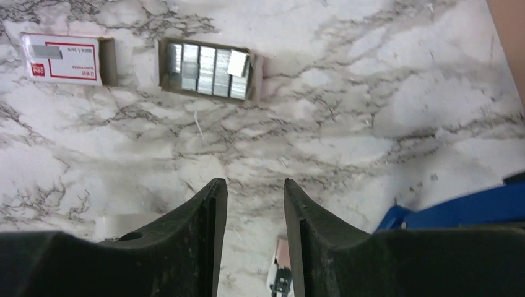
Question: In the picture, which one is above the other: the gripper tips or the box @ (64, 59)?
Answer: the box @ (64, 59)

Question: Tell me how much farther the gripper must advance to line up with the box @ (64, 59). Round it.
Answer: around 0.11 meters

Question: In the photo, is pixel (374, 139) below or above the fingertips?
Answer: above

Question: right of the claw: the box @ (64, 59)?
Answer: no

